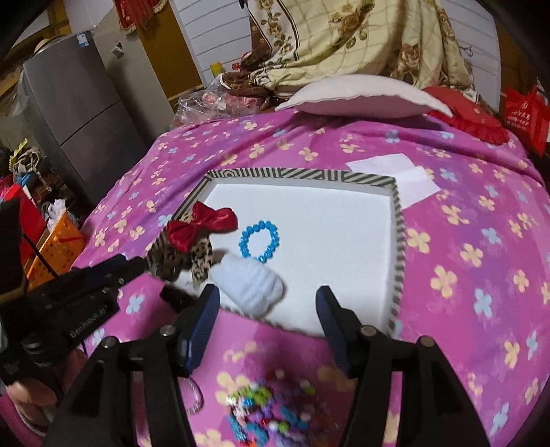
<question>what is distance of the shallow striped box at (x=398, y=240) to the camera
(in mm)</question>
<answer>201 mm</answer>
<question>Looking at this photo, what's the depth of the red bow at (x=203, y=224)? (in mm)</question>
<answer>304 mm</answer>
<question>depth check: the white fluffy scrunchie at (x=250, y=283) vs the pillow at (x=361, y=96), which is farther</question>
<answer>the pillow</answer>
<question>Camera-to-pixel (x=265, y=306) range? (in mm)</question>
<answer>206 mm</answer>
<question>I want to know how far pixel (x=118, y=242) is from the camera. (in mm)</question>
<answer>381 mm</answer>
<question>I'd like to know the distance between the red bow at (x=203, y=224) and pixel (x=118, y=242). (in mm)</question>
<answer>243 mm</answer>
<question>Tell me whether pixel (x=250, y=188) is closer to the camera than pixel (x=111, y=203).</question>
<answer>yes</answer>
